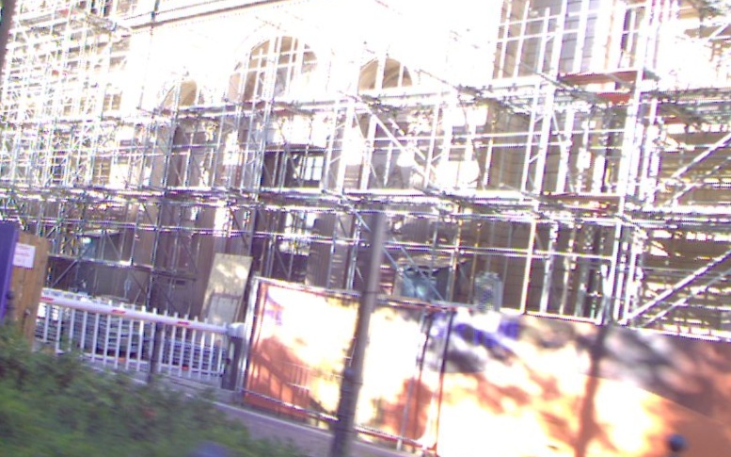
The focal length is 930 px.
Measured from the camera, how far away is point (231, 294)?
68.9 feet

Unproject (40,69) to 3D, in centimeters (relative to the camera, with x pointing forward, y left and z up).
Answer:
(3571, 1287, 612)

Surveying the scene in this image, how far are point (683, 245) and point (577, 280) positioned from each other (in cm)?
203

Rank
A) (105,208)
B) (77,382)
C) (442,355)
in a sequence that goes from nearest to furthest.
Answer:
(77,382) < (442,355) < (105,208)

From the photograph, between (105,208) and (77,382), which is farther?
(105,208)

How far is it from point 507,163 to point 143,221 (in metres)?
11.6

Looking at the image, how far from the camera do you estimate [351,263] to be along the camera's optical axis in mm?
23117

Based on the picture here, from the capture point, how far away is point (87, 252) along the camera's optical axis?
2719 centimetres

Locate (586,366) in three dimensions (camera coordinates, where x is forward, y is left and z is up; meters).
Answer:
(11.63, -2.60, -1.61)

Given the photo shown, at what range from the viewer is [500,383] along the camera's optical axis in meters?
12.3

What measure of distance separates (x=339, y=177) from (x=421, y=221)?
2861 millimetres

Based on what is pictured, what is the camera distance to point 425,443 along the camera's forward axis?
12777mm

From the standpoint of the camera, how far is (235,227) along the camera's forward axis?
26.0 m

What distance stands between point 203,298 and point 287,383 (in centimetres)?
1127

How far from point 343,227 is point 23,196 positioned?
14.9 metres

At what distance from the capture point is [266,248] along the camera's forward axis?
74.8 ft

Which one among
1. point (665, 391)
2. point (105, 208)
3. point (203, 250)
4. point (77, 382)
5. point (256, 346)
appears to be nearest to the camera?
point (77, 382)

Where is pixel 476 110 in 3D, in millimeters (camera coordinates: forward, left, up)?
(18691, -2072, 2173)

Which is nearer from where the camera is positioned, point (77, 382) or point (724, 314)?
point (77, 382)

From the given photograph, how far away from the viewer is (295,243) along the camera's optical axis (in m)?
22.2

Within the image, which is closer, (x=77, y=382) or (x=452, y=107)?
(x=77, y=382)

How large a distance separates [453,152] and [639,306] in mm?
5118

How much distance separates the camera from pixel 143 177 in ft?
91.6
